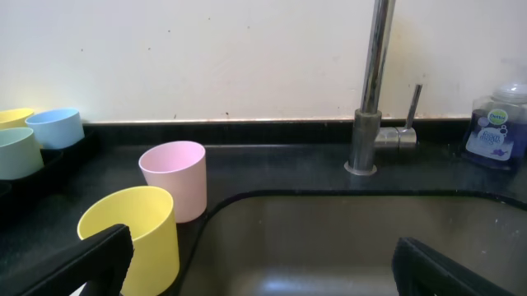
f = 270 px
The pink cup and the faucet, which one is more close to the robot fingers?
The pink cup.

